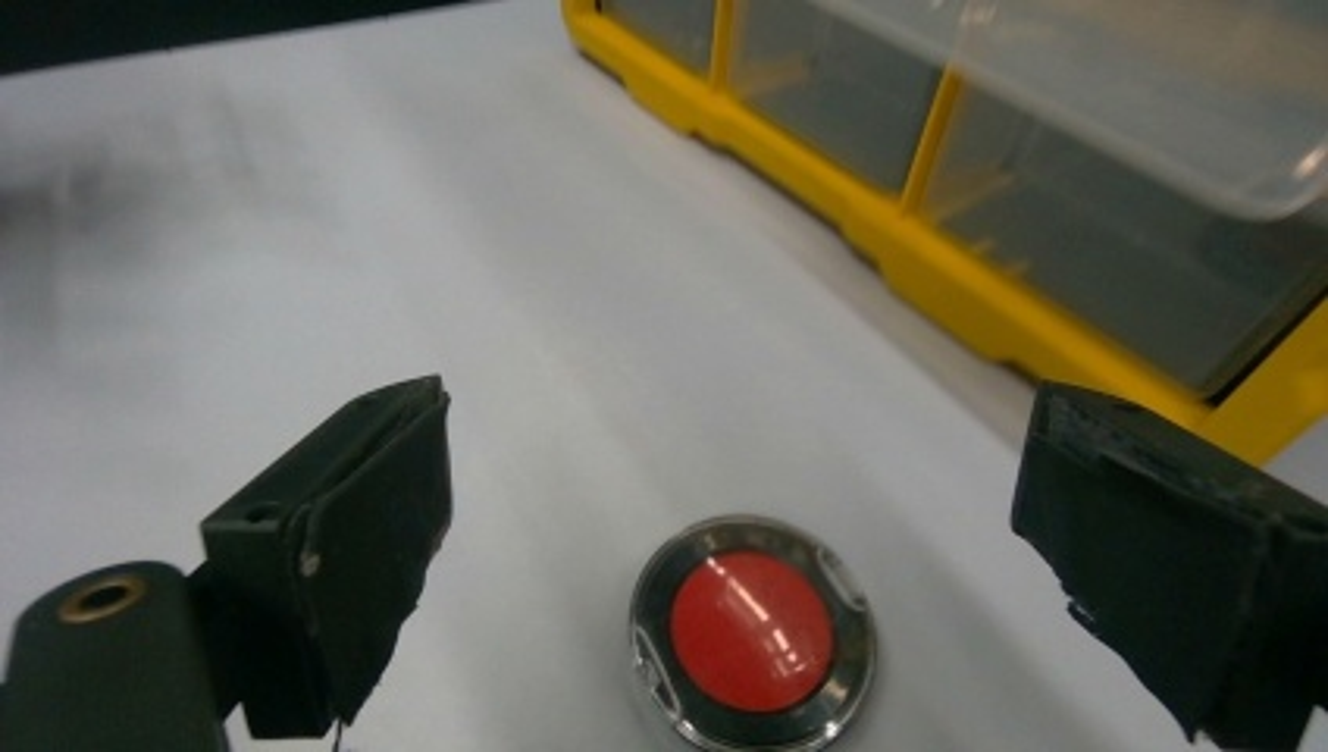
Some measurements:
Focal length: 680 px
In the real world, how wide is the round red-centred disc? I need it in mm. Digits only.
39
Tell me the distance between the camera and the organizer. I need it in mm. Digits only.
205
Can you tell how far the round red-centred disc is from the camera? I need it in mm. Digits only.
169
